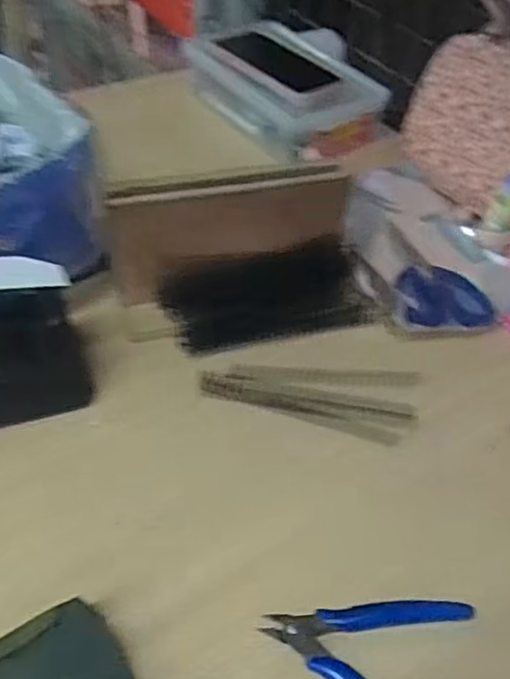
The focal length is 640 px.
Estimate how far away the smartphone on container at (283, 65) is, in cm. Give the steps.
Opposite edges: (220, 37), (331, 103)
Real size ≈ 15.3 cm
Size in pixels = sqrt((331 - 220)^2 + (103 - 37)^2) = 129 px
Depth = focal length * real size / size in pixels = 640 * 15.3 / 129 = 75.9 cm
